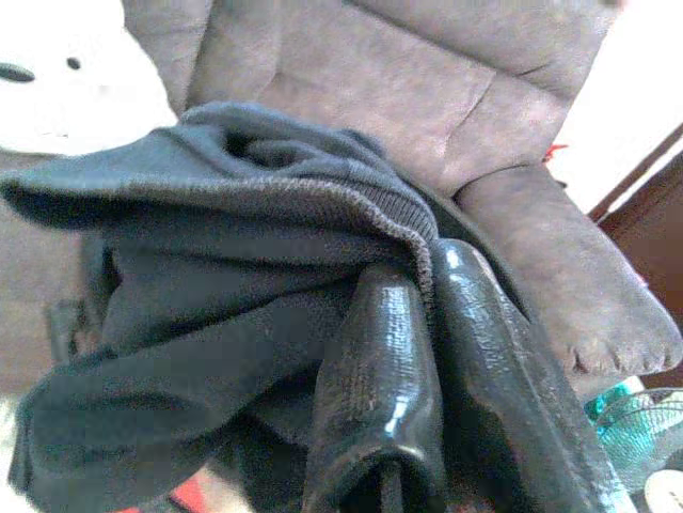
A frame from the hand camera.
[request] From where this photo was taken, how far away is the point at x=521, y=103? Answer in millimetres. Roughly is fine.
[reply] It's about 1038 millimeters away.
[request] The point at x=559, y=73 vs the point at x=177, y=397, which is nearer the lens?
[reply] Looks like the point at x=177, y=397.
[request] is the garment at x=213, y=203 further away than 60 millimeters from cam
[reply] yes
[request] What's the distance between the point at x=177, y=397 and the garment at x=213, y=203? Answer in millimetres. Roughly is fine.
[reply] The distance is about 46 millimeters.
